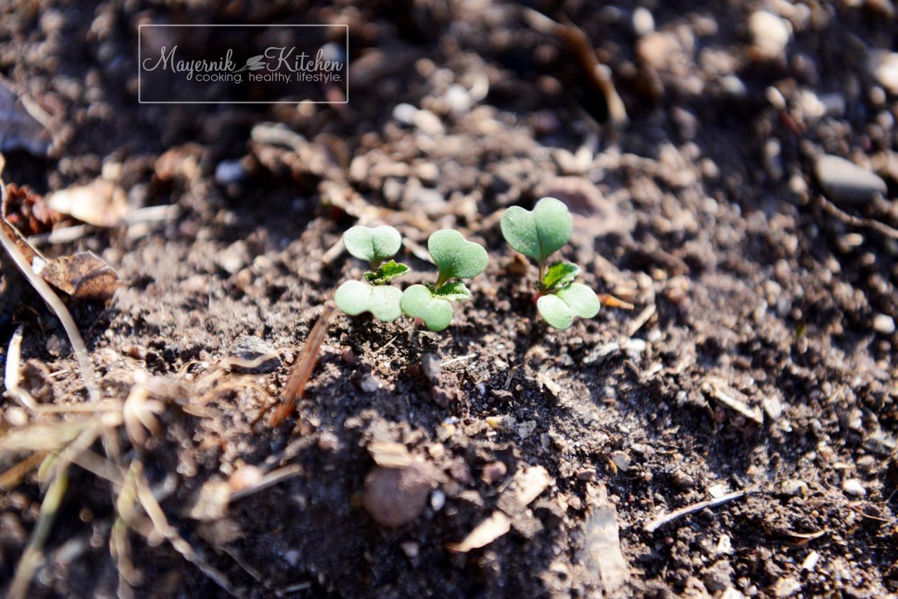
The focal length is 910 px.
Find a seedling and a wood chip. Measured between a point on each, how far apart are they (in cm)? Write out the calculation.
Seedling: at (555, 276), depth ~ 21.3 cm
Wood chip: at (605, 546), depth ~ 19.6 cm
Gap across the image ~ 5.9 cm
Depth gap = 21.3 - 19.6 = 1.7 cm
Distance = sqrt(gap across the image**2 + depth gap**2) = sqrt(5.9**2 + 1.7**2) = 6.1 cm
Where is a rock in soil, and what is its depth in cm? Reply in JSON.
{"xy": [847, 180], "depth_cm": 25.7}
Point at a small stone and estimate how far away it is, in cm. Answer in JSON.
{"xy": [397, 493], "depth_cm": 18.7}
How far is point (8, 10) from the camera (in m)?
0.279
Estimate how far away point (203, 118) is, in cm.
26.4
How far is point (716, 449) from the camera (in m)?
0.215
